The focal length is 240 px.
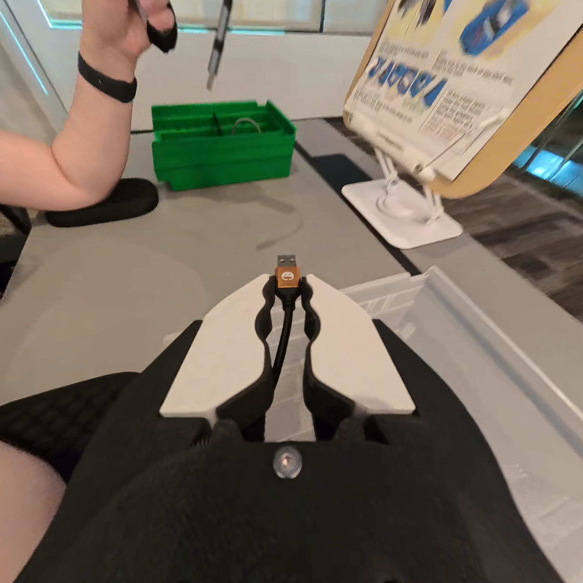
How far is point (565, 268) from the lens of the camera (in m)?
1.500

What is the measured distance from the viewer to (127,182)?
1.643ft

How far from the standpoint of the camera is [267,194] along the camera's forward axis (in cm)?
53.0

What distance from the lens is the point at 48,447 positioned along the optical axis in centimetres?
21.8

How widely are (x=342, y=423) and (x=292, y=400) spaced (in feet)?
0.745

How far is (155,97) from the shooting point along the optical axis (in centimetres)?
227.5

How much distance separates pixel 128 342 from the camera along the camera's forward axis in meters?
0.304

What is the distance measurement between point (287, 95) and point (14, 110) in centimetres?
234.2

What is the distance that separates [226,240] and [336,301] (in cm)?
36.4

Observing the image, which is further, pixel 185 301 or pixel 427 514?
pixel 185 301

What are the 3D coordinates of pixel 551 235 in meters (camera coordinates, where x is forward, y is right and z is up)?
(1.709, 1.819, 0.389)

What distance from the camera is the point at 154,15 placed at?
282mm

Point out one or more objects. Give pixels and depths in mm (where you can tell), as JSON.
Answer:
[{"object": "clear plastic bin", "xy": [441, 331]}, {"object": "grey table", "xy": [126, 284], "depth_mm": 362}, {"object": "green bin", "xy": [220, 148], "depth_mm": 478}, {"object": "white stand", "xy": [400, 214], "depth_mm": 487}]

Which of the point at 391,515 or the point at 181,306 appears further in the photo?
the point at 181,306

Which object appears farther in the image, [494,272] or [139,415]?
[494,272]

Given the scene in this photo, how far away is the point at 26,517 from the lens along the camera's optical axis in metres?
0.173

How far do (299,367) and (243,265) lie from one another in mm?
189

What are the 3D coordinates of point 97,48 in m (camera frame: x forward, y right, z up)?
(0.297, -0.236, 0.296)
